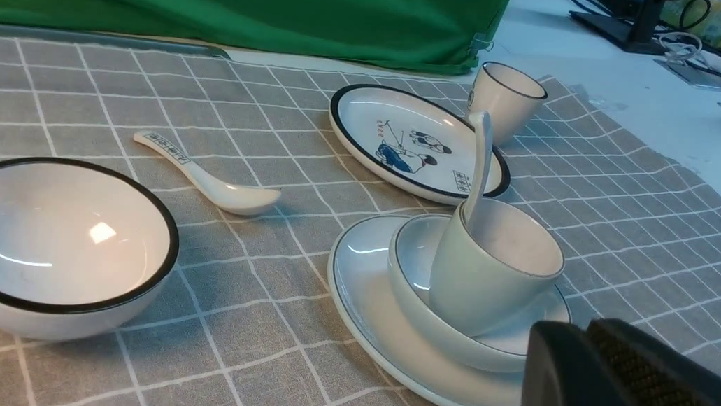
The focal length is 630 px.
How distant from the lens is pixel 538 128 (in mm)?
827

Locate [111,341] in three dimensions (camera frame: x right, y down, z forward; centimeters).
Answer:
(-13.1, 7.3, 32.8)

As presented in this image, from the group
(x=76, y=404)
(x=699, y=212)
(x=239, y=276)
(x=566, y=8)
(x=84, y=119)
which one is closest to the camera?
(x=76, y=404)

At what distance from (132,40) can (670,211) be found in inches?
25.00

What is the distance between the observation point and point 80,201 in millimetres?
345

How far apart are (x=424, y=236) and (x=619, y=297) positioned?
0.231 m

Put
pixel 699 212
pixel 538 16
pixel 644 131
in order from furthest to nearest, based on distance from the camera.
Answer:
pixel 538 16 > pixel 644 131 > pixel 699 212

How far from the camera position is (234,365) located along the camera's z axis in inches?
13.76

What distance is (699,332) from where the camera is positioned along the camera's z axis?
1.900ft

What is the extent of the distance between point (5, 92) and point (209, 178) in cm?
16.2

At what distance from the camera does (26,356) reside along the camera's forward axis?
304mm

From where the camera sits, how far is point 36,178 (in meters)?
0.335

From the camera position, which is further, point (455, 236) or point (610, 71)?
point (610, 71)

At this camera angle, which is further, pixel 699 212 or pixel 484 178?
pixel 699 212

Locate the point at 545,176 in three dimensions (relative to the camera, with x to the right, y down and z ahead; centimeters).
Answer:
(20.7, -3.0, 71.8)

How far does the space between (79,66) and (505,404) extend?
0.418m

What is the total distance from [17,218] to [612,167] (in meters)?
0.700

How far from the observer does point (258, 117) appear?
0.571 meters

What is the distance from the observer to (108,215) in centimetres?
34.8

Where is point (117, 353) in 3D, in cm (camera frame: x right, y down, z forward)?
(-12.6, 7.8, 32.4)

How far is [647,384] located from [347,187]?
17.69 inches

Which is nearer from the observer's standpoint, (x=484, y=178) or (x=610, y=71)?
(x=484, y=178)

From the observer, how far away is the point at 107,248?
342mm
